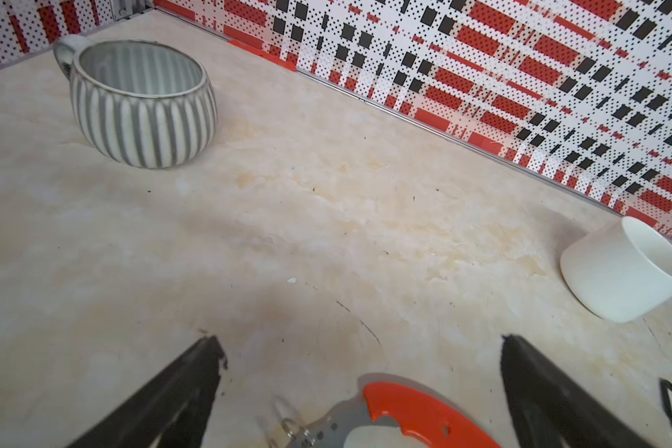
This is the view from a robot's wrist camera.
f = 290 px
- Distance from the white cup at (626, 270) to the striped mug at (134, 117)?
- I'd say 47.6 centimeters.
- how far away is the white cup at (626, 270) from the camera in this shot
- The white cup at (626, 270) sits about 31.1 centimeters away.
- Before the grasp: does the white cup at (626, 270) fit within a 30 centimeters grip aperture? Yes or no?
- Yes.
